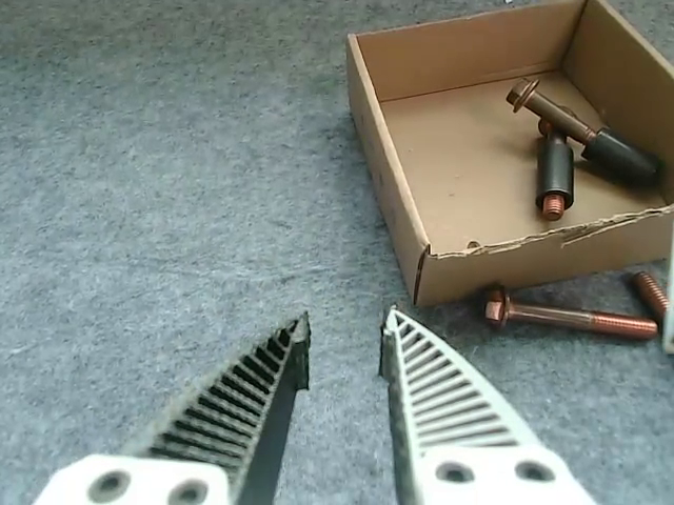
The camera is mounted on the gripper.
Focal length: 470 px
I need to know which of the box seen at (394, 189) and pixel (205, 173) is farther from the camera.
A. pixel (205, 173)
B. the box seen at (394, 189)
A
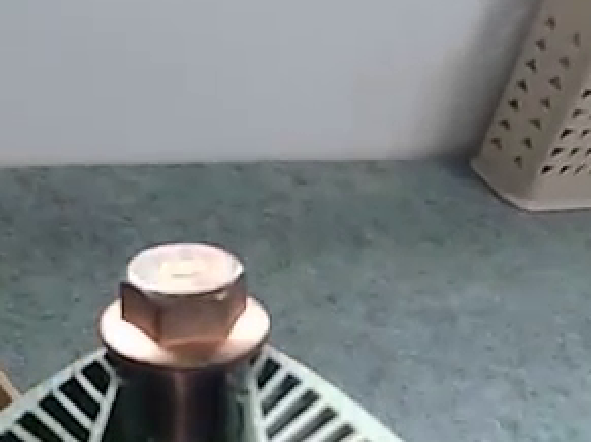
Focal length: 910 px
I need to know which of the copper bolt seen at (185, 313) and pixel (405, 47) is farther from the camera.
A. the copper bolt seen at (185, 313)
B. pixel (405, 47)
B
